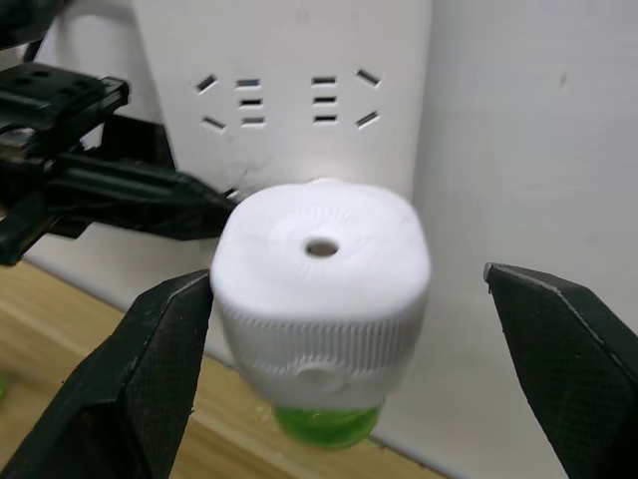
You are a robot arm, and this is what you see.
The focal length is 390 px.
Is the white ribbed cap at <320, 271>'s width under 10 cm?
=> Yes.
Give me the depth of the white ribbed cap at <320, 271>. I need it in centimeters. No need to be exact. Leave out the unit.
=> 9
